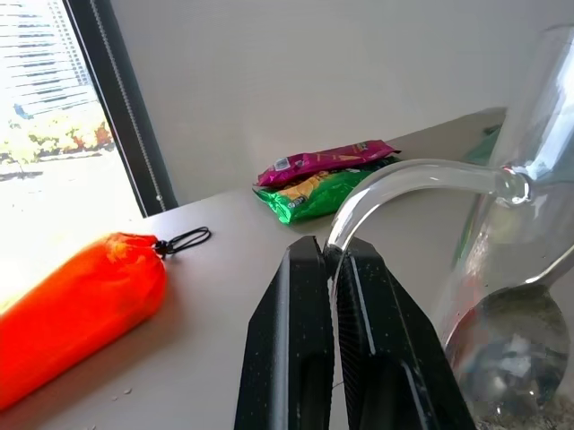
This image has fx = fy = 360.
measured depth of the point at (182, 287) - 33.2 cm
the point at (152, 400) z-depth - 22.0 cm
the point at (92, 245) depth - 29.3 cm
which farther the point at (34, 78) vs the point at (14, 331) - the point at (34, 78)
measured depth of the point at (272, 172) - 49.0 cm
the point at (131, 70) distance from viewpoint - 60.2 cm
